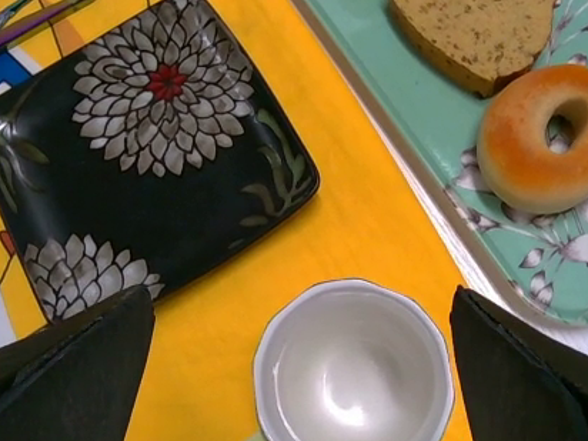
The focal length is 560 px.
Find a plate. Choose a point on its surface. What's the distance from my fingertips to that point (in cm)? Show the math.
Where the fingertips would meet: pixel (300, 302), depth ≈ 14.9 cm
Plate: pixel (147, 156), depth ≈ 38.4 cm
Forward = object depth - fingertip depth = 38.4 - 14.9 = 23.5 cm
Right of the fingertips ≈ -11.5 cm
Down from the fingertips ≈ -7.4 cm
Straight-line distance = √(forward² + right² + down²) = √(23.5² + (-11.5)² + (-7.4)²) = 27.2 cm
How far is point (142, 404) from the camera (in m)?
0.343
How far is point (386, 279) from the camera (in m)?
0.346
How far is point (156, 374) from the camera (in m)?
0.347
